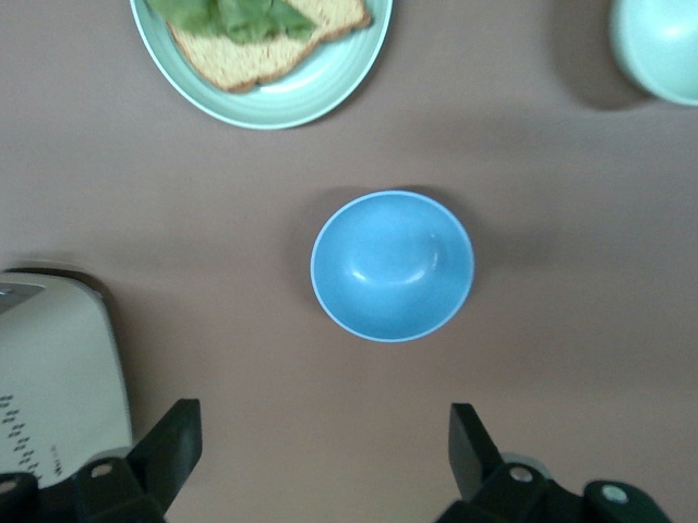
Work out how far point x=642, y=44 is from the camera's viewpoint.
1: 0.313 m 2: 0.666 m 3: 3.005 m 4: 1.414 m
1: 0.313 m
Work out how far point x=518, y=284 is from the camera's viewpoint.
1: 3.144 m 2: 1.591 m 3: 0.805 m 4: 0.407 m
4: 0.407 m
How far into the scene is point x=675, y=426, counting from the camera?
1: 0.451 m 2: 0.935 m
1: 0.451 m
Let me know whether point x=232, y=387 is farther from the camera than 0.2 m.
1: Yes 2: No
1: Yes
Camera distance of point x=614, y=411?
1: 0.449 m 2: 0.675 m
1: 0.449 m
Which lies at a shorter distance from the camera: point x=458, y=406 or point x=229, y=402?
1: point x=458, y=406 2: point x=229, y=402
1: point x=458, y=406
